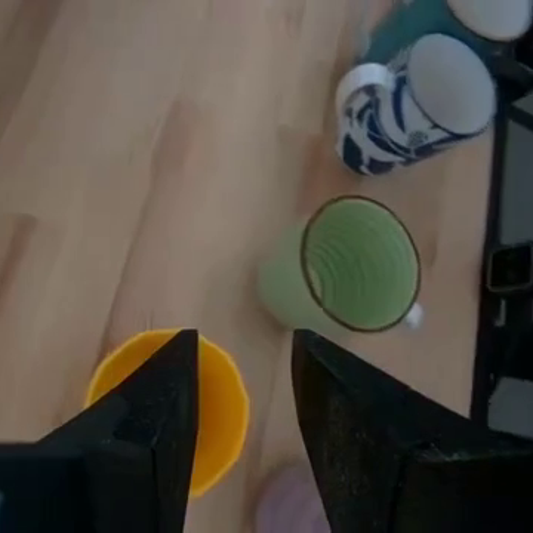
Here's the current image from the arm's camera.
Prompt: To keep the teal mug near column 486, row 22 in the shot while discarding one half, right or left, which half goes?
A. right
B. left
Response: B. left

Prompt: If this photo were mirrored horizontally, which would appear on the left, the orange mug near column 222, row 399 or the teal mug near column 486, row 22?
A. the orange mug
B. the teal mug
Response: B. the teal mug

